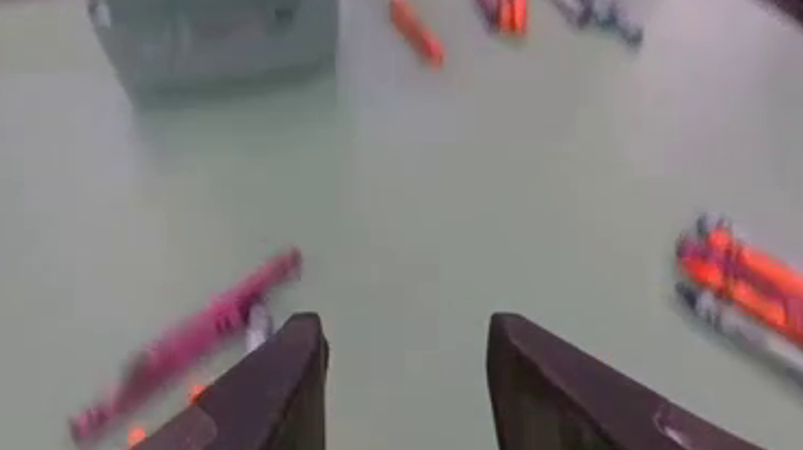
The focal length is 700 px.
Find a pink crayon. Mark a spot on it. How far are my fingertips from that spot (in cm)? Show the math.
Where the fingertips would meet: at (407, 350), depth ≈ 11.0 cm
Pink crayon: at (189, 342), depth ≈ 29.7 cm
Forward = object depth - fingertip depth = 29.7 - 11.0 = 18.7 cm
Right of the fingertips ≈ -7.5 cm
Down from the fingertips ≈ 3.0 cm
Straight-line distance = √(forward² + right² + down²) = √(18.7² + (-7.5)² + 3.0²) = 20.4 cm
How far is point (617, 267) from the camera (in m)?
0.310
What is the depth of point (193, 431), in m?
0.069
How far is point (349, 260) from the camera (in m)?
0.329
